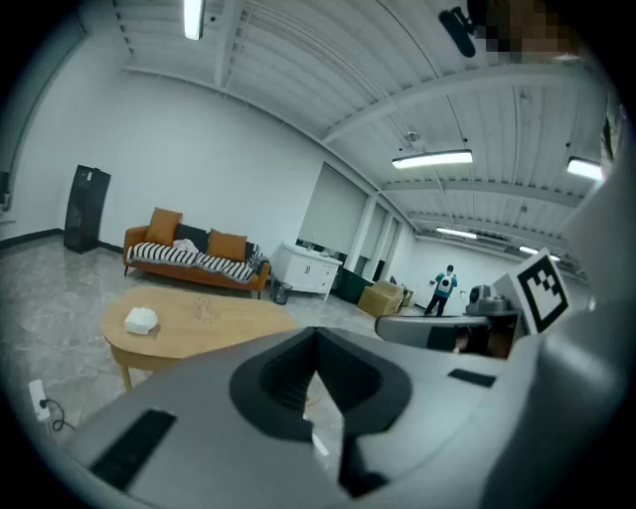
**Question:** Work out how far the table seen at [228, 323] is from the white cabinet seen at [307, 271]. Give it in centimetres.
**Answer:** approx 177.3 cm

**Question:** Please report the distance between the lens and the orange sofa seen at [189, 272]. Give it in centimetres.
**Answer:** 131.4 cm from the camera.

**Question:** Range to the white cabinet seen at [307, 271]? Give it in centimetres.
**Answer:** 239.4 cm, roughly.

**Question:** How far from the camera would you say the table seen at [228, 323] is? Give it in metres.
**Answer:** The camera is 0.647 m from the table seen at [228, 323].

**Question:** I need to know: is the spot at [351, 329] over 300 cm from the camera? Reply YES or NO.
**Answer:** NO

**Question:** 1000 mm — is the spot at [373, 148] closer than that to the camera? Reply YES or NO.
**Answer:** NO

